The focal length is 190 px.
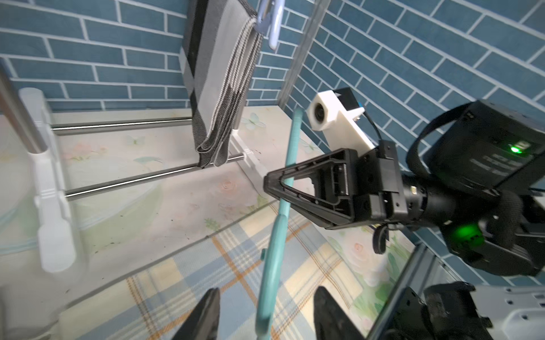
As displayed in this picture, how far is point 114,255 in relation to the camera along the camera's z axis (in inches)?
11.57

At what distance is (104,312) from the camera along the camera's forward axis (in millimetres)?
237

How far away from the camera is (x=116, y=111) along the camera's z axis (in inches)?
18.83

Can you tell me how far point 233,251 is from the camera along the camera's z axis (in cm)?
34.5

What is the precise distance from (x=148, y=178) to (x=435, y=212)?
1.454 ft

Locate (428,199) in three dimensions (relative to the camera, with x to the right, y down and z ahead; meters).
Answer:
(0.149, 0.014, 0.175)

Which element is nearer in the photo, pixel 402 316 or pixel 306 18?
pixel 402 316

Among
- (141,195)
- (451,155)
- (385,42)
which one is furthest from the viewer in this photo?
(385,42)

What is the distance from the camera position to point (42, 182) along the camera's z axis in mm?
287

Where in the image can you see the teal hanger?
(276, 235)

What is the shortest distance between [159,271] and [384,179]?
314mm

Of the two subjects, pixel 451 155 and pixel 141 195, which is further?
pixel 141 195

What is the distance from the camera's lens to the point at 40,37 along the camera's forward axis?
347 millimetres

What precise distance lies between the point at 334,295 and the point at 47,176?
0.526 metres

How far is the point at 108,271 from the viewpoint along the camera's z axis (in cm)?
27.9

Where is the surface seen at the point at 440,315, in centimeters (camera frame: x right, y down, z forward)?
(28.4, 20.2, 30.9)

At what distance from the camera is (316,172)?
0.599ft

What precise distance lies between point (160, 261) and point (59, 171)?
0.218 metres
